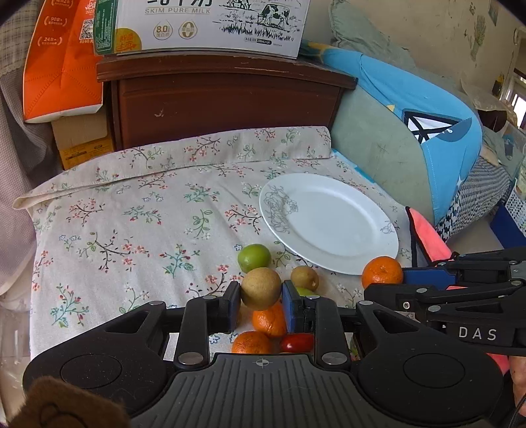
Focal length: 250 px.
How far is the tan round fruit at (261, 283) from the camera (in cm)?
15.1
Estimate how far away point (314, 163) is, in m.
0.467
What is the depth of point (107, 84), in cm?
30.9
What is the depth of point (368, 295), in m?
0.157
